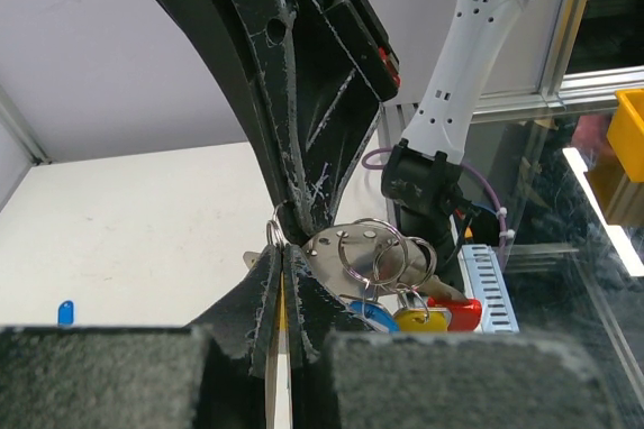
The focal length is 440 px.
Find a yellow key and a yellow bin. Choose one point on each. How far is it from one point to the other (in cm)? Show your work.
Yellow key: pixel (410, 319), depth ≈ 14.6 cm
Yellow bin: pixel (625, 135), depth ≈ 59.6 cm
Offset across the image ≈ 44.4 cm
Depth offset = 59.6 − 14.6 = 45.0 cm
Straight-line distance = √(offset across the image² + depth offset²) = √(44.4² + 45.0²) = 63.2 cm
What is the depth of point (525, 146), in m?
0.683
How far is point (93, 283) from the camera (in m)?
0.653
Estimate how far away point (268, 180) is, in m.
0.169
